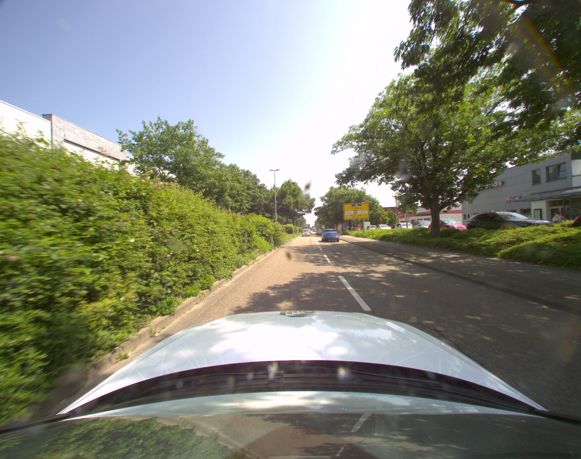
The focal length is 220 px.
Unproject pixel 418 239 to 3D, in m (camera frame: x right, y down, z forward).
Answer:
(8.73, 0.78, 15.34)

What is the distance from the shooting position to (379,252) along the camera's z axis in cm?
1364

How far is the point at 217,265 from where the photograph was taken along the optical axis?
20.0 ft

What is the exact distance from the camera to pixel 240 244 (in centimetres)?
934

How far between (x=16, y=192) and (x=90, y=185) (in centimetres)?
91

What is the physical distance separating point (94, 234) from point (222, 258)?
392 cm

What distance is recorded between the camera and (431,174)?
15.3 metres

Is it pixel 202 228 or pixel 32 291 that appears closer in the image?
pixel 32 291

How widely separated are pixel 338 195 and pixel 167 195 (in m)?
41.9

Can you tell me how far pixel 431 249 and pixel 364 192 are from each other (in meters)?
33.1

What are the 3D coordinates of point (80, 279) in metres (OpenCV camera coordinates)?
(-2.15, 0.51, 2.18)

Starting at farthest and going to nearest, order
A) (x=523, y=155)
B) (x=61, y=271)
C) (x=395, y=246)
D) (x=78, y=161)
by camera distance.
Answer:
(x=395, y=246) → (x=523, y=155) → (x=78, y=161) → (x=61, y=271)

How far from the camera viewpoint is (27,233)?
199cm

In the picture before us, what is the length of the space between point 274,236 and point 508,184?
31.6 metres

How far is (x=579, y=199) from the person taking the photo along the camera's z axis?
21005 mm

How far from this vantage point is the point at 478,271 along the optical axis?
21.9 feet

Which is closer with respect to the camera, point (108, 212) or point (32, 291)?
point (32, 291)

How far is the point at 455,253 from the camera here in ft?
34.6

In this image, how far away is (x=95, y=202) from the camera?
2.80 meters

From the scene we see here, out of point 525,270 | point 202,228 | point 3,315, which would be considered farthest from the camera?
point 525,270

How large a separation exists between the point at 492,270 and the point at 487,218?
32.6 feet

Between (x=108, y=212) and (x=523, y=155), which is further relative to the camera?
(x=523, y=155)

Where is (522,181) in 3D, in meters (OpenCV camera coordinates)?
(27.09, -5.44, 25.81)
